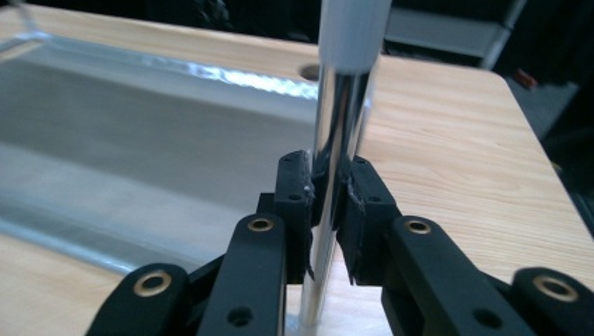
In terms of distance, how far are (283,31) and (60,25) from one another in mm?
1174

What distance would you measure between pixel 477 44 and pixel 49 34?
61.75 inches

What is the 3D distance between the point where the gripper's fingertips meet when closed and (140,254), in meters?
0.155

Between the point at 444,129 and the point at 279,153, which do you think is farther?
the point at 444,129

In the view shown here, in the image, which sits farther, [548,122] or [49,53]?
[548,122]

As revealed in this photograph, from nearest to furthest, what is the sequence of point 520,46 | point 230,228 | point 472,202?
point 230,228
point 472,202
point 520,46

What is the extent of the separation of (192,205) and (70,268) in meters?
0.085

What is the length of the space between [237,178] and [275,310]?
215 millimetres

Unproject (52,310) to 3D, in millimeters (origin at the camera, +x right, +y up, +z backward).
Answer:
(-142, -83, -176)

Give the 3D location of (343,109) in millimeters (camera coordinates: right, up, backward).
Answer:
(11, 14, -74)

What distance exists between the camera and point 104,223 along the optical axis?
22.0 centimetres

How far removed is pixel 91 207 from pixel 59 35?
369mm

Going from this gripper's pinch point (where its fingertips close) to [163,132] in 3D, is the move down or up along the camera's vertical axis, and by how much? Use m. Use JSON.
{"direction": "up", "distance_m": 0.042}

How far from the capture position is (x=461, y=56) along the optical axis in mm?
1473

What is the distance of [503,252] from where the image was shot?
0.217 metres

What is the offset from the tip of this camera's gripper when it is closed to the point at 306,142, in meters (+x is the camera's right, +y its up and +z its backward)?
(0.001, 0.032, -0.184)

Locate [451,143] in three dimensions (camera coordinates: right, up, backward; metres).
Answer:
(0.157, 0.025, -0.306)

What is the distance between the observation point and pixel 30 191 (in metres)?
0.239

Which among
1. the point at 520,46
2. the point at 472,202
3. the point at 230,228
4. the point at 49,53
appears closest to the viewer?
the point at 230,228

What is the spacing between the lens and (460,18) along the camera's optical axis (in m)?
1.403

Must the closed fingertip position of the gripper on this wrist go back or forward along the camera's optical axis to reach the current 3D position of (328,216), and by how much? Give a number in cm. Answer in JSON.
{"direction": "back", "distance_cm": 1.9}

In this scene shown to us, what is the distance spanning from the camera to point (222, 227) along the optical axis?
0.730 ft

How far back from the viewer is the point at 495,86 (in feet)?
1.301

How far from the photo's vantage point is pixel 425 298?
0.054 metres

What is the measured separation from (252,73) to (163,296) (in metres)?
0.368

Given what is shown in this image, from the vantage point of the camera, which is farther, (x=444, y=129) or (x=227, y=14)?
(x=227, y=14)

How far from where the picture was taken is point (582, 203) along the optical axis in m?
1.075
